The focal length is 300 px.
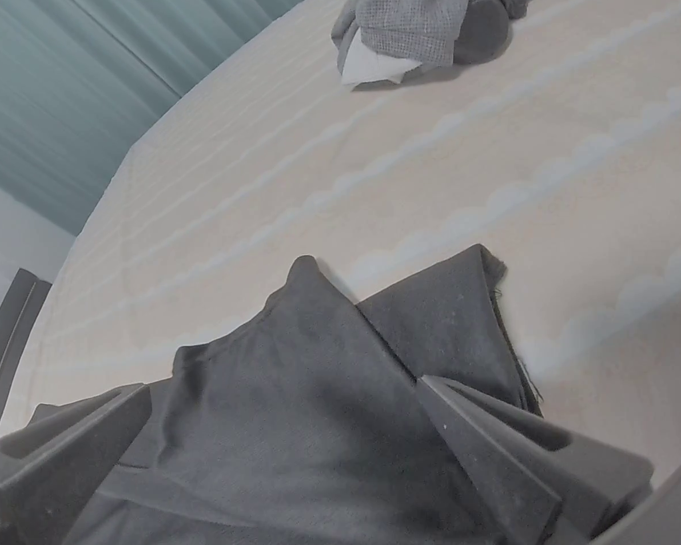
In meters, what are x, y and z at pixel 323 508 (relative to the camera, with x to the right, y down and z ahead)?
(-0.002, 0.095, 0.104)

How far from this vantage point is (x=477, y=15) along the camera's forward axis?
177mm

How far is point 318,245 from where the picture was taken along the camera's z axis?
0.668 ft

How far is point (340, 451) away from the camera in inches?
4.64

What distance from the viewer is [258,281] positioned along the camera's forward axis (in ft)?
0.709

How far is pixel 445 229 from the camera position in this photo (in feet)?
0.534

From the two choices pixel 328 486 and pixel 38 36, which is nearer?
pixel 328 486

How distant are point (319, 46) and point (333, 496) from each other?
0.551 metres

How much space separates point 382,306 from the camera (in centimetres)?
14.7

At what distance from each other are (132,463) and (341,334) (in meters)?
0.191

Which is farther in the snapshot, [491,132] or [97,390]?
[97,390]

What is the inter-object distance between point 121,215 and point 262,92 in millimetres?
432

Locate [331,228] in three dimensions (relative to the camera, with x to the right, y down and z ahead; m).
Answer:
(-0.006, -0.030, 0.206)

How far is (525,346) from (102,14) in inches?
68.05

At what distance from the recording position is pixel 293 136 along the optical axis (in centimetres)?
29.4

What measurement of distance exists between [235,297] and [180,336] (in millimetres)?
69

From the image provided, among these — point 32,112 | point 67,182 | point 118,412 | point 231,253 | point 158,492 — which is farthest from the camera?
point 67,182

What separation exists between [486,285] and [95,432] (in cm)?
14.5

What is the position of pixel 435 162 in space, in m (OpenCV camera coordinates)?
(0.064, -0.070, 0.186)

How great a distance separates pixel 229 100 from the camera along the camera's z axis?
524 millimetres

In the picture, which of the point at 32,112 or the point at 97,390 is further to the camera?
the point at 32,112

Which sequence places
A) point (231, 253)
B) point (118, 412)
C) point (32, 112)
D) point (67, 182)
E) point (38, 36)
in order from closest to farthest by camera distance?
point (118, 412) < point (231, 253) < point (38, 36) < point (32, 112) < point (67, 182)

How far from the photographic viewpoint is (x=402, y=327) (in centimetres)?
13.7
